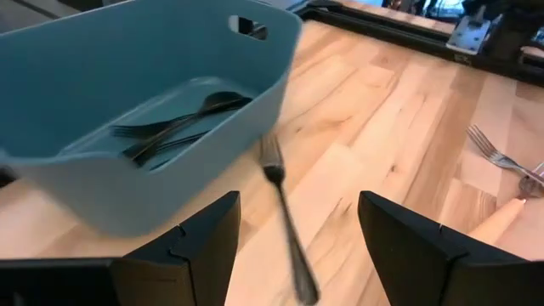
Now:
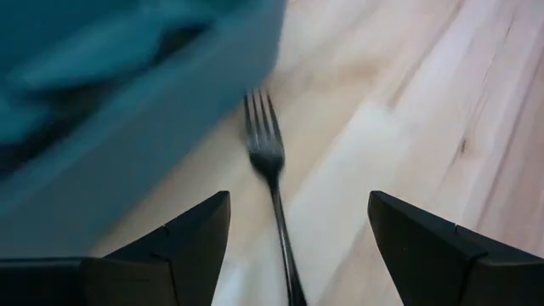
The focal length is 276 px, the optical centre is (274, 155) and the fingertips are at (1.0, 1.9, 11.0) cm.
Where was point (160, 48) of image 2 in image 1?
[204, 107]
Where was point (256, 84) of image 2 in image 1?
[267, 129]
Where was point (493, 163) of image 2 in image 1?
[410, 177]
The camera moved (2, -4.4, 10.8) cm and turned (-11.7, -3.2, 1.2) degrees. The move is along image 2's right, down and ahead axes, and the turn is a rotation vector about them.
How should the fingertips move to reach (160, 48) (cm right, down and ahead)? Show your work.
In image 1: (204, 107)
Lens distortion: small
Without the rotation = (204, 107) rotated by (11.7, 3.2, -1.2) degrees = (215, 48)
Shift in x = 215 − 160 = 55 px
Pixels from centre = 215 − 274 = -59 px
Depth = (focal length × move right − pixels from centre × move ahead) ÷ shift = (276 × 2 − (-59) × 10.8) ÷ 55 = (552 − (-637.2)) ÷ 55 = 1189.2 ÷ 55 = 21.6 cm
Right of the camera ≈ -9.1 cm
Down from the camera ≈ -8.5 cm
Offset = (right, down, depth) − fingertips = (-9.1, -8.5, 21.6) − (1.0, 1.9, 11.0) = (-10.1, -10.4, 10.6) cm
Is that point where the fingertips would close? no
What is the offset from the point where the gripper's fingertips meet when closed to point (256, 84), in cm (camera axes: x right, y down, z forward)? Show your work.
In image 1: (267, 129)
Lens distortion: small
Without the rotation = (267, 129) rotated by (11.7, 3.2, -1.2) degrees = (281, 70)
Shift in x = 281 − 256 = 25 px
Pixels from centre = 281 − 274 = 7 px
Depth = (focal length × move right − pixels from centre × move ahead) ÷ shift = (276 × 2 − 7 × 10.8) ÷ 25 = (552 − 75.6) ÷ 25 = 476.4 ÷ 25 = 19.1 cm
Right of the camera = (x − centre x) × depth ÷ focal length = (256 − 274) × 19.1 ÷ 276 = -1.2 cm
Down from the camera = (y − centre y) × depth ÷ focal length = (84 − 155) × 19.1 ÷ 276 = -4.9 cm
Offset = (right, down, depth) − fingertips = (-1.2, -4.9, 19.1) − (1.0, 1.9, 11.0) = (-2.2, -6.8, 8.1) cm
Is that point where the fingertips would close? no
